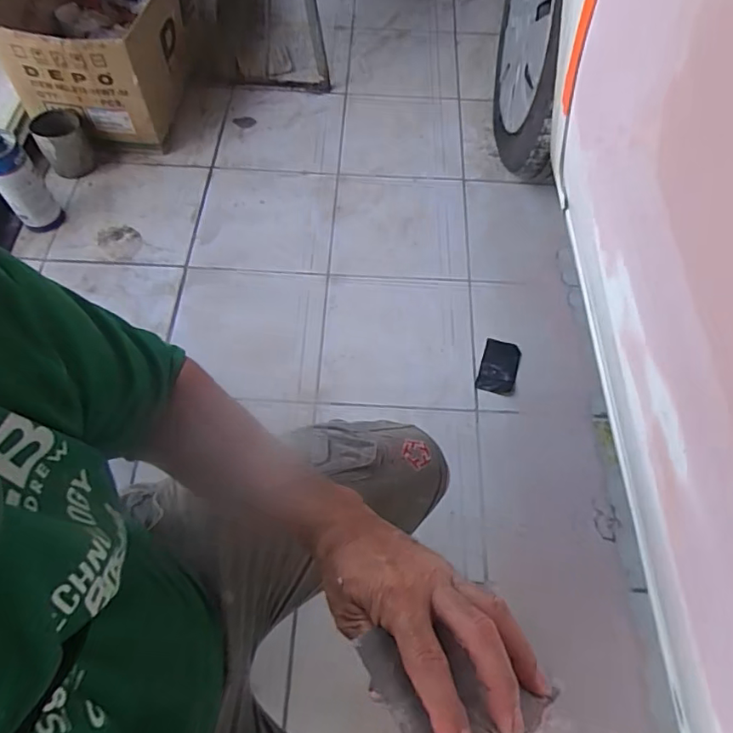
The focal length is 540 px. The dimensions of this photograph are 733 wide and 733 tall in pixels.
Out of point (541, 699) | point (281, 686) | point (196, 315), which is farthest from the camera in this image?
point (196, 315)

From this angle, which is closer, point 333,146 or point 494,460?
point 494,460

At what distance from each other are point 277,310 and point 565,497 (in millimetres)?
659

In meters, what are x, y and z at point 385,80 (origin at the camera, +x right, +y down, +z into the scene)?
(0.053, -0.791, 1.504)

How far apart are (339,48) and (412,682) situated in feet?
5.474

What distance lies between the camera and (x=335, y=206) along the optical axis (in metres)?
1.277

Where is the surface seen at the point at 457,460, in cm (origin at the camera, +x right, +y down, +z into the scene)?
(16.9, 17.4, 100.9)

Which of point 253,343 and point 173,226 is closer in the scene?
point 253,343

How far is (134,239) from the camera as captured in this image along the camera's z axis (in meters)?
1.220

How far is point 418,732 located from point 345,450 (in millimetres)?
360

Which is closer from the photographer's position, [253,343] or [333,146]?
[253,343]

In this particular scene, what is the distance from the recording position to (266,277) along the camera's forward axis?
116.5cm

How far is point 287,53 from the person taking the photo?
1.588 meters

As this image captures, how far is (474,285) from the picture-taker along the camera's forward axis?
116.4cm

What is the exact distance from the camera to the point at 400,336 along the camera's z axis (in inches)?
43.64

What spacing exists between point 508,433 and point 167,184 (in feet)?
3.193

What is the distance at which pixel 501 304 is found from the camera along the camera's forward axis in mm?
1133

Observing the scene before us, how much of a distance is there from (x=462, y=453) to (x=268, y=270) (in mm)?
560

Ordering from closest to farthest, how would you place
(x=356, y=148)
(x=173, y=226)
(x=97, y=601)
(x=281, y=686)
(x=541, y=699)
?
(x=97, y=601)
(x=541, y=699)
(x=281, y=686)
(x=173, y=226)
(x=356, y=148)

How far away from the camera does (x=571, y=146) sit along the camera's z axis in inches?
32.66

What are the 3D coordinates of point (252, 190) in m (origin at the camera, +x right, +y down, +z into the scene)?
(-0.270, -0.418, 1.296)

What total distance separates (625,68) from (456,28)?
3.672 ft

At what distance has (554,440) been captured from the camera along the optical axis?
977 mm
